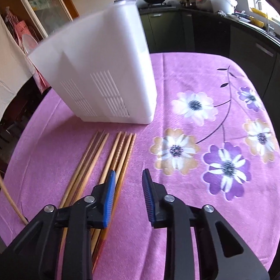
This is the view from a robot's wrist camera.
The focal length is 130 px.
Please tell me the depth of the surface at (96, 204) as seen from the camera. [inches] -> It's roughly 2.9 in from the lens.
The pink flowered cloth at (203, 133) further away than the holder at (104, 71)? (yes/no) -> yes
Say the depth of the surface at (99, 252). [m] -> I'd say 0.109 m.
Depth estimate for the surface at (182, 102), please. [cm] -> I'd say 20.1 cm.
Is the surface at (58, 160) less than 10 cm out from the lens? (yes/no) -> no
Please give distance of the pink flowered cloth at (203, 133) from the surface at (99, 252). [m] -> Looks like 0.201 m.
